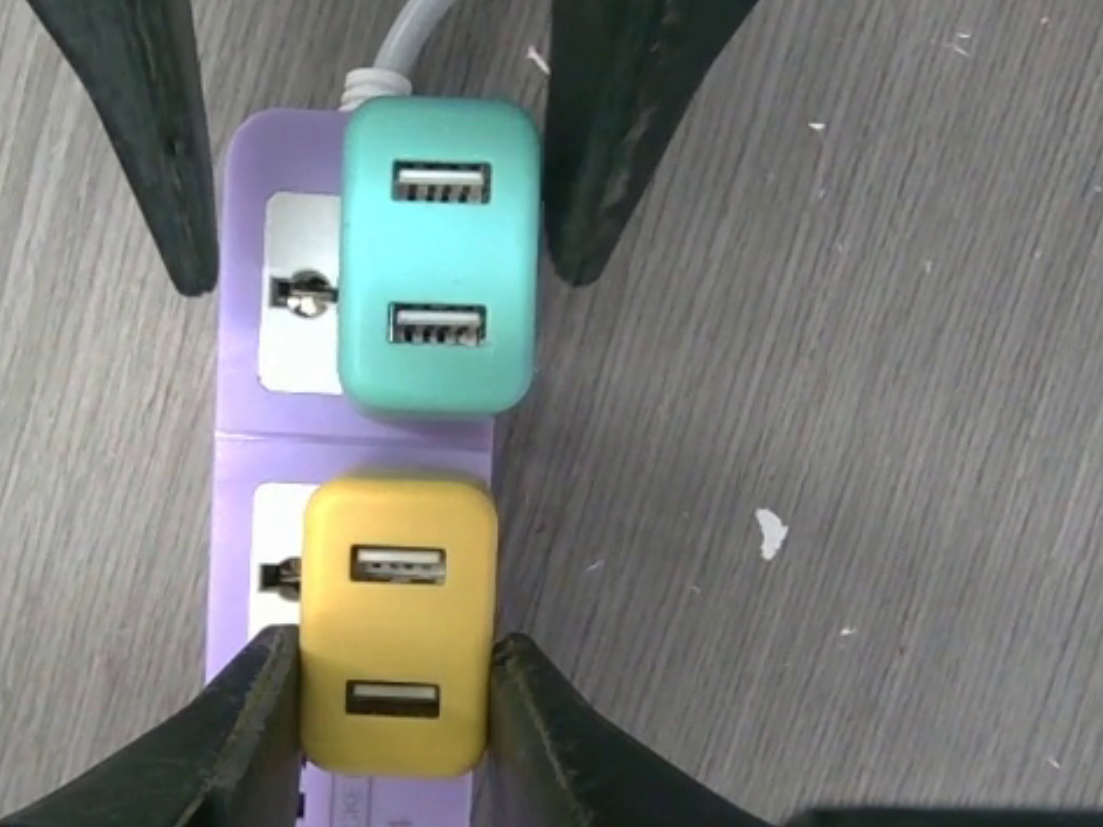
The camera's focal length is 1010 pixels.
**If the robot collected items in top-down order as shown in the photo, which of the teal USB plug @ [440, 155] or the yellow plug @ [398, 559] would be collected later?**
The yellow plug.

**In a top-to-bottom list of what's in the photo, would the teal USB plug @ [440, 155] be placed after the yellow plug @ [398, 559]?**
No.

